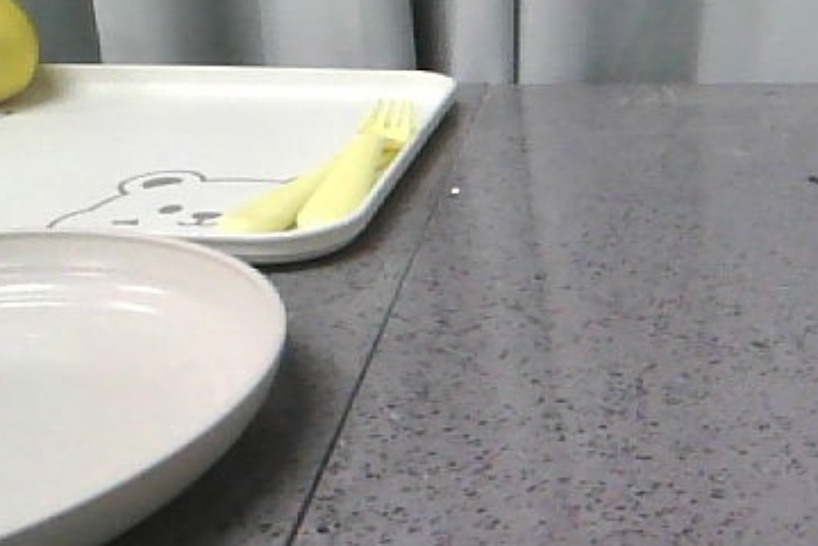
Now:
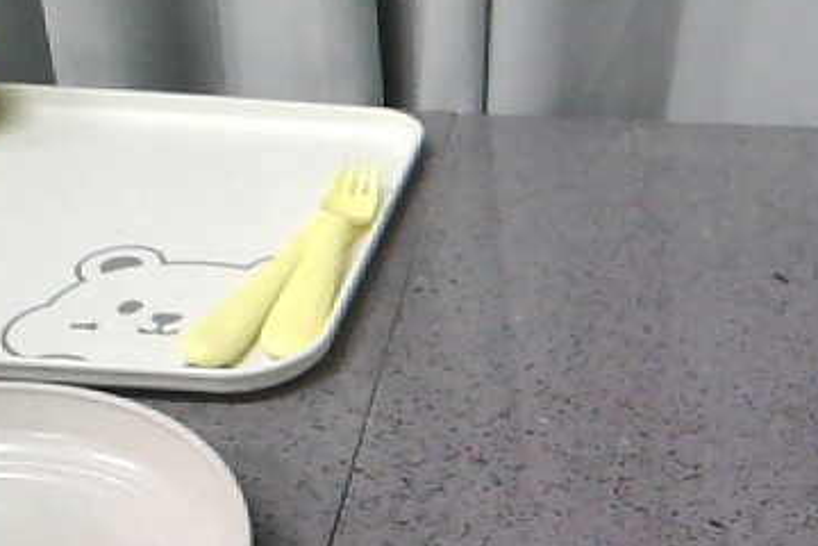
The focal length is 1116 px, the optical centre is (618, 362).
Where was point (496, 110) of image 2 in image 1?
[527, 80]
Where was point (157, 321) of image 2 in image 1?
[197, 218]
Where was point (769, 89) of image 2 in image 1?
[795, 50]
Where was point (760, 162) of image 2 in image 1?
[789, 106]
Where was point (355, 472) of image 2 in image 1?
[392, 316]
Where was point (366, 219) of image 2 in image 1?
[401, 141]
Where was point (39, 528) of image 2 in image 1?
[77, 357]
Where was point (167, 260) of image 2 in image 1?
[206, 178]
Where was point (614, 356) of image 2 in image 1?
[650, 234]
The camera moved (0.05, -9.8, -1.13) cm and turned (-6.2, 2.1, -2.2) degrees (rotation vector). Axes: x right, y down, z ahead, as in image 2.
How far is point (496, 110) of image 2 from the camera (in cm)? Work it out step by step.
Same point in image 1: (527, 80)
Lens distortion: small
Corrected for the turn = (527, 80) rotated by (6.2, -2.1, 2.2) degrees = (495, -58)
Disparity in y = -58 − 110 = -168 px
Pixels from centre = -58 − 362 = -420 px
Depth = (focal length × move down − pixels from centre × move ahead) ÷ disparity = (1116 × (-9.8) − (-420) × (-1.13)) ÷ (-168) = (-10936.8 − 474.6) ÷ (-168) = -11411.4 ÷ (-168) = 67.9 cm
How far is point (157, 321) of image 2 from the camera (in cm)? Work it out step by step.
Same point in image 1: (197, 218)
Lens distortion: small
Corrected for the turn = (197, 218) rotated by (6.2, -2.1, 2.2) degrees = (149, 72)
Disparity in y = 72 − 321 = -249 px
Pixels from centre = 72 − 362 = -290 px
Depth = (focal length × move down − pixels from centre × move ahead) ÷ disparity = (1116 × (-9.8) − (-290) × (-1.13)) ÷ (-249) = (-10936.8 − 327.7) ÷ (-249) = -11264.5 ÷ (-249) = 45.2 cm
